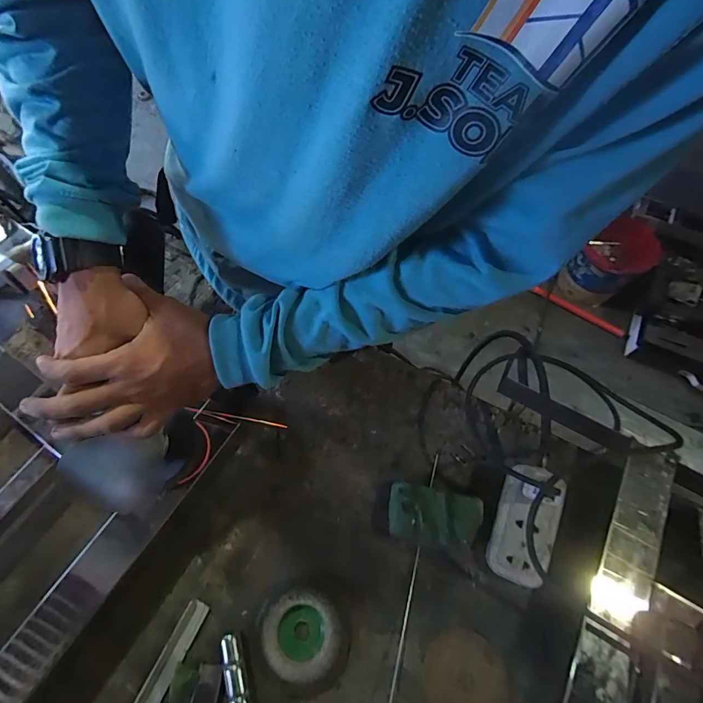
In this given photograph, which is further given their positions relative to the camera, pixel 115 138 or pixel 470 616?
pixel 470 616

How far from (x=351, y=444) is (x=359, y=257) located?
304 mm

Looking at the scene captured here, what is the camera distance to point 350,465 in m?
0.519

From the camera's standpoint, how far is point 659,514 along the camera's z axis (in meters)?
0.459

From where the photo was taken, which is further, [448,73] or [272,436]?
[272,436]

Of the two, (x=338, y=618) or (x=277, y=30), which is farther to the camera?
(x=338, y=618)

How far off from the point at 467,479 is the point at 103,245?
465 millimetres

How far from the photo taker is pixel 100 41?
0.979 feet

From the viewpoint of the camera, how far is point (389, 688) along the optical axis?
0.423m

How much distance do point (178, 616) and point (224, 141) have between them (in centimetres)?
46.8

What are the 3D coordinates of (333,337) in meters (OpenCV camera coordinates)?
(-0.016, -0.013, 0.343)

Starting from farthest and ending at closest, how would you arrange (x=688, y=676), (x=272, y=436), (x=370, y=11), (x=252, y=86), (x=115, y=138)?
(x=272, y=436) > (x=688, y=676) > (x=115, y=138) > (x=252, y=86) > (x=370, y=11)

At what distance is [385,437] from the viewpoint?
53.7 centimetres

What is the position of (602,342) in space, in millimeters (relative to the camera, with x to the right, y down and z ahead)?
(886, -39, 1505)

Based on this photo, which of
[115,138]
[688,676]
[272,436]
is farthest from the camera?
[272,436]

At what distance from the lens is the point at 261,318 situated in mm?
344

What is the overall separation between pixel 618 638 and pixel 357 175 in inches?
18.32

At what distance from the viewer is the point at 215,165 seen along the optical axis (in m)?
0.274

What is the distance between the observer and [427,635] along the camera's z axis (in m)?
0.450

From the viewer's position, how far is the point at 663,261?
1518 millimetres

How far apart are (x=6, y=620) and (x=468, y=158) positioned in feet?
2.042

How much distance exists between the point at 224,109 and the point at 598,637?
0.532 metres

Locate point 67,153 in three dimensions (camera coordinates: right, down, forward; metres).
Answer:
(-0.222, -0.155, 0.301)
